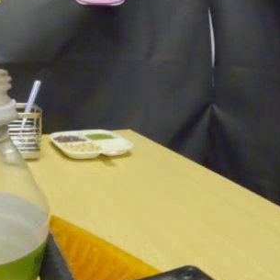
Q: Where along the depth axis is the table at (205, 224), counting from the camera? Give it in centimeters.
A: Approximately 38 cm
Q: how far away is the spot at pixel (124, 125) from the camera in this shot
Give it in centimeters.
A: Approximately 92 cm
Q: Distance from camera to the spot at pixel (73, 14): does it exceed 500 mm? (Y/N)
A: Y
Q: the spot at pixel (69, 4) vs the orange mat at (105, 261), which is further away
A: The spot at pixel (69, 4)
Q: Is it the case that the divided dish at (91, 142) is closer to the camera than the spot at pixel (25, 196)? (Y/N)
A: N
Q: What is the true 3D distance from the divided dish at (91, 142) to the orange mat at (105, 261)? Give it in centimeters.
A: Approximately 52 cm
